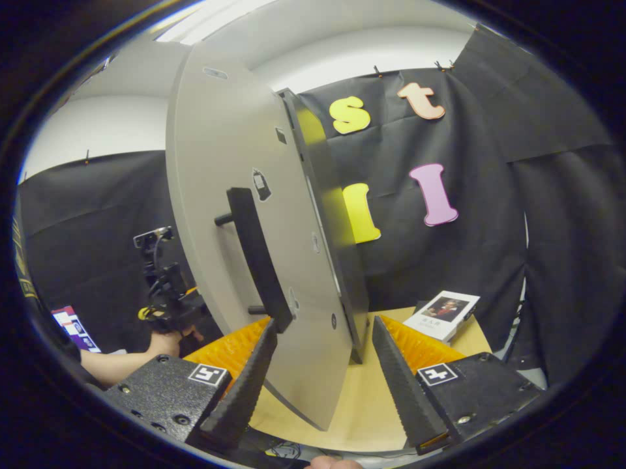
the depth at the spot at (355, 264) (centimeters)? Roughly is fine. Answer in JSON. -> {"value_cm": 67}
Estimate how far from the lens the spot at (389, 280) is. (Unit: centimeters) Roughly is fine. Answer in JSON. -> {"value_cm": 90}
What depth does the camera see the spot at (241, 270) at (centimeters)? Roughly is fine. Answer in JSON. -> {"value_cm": 18}
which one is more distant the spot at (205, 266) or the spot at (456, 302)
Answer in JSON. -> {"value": "spot at (456, 302)"}
